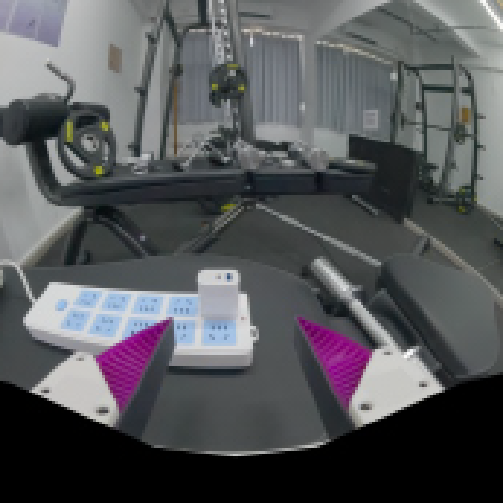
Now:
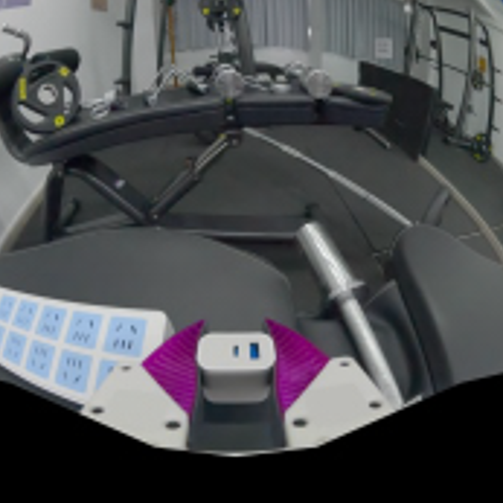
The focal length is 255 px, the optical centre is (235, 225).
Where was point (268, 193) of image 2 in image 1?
[269, 258]
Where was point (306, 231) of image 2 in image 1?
[315, 262]
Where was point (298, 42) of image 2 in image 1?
[291, 117]
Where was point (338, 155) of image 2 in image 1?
[330, 224]
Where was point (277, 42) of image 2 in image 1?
[272, 117]
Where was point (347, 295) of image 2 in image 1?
[351, 297]
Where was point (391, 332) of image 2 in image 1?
[387, 322]
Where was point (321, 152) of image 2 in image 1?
[314, 222]
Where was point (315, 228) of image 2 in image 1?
[321, 260]
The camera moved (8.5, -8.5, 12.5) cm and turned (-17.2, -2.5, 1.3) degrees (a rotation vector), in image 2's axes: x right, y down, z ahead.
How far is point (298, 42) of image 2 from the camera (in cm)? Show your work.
Same point in image 1: (291, 117)
Lens distortion: too large to triangulate
Depth by eye ≈ 335.8 cm
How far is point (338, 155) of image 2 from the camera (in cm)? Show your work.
Same point in image 1: (330, 224)
Lens distortion: too large to triangulate
Depth by eye ≈ 174.4 cm
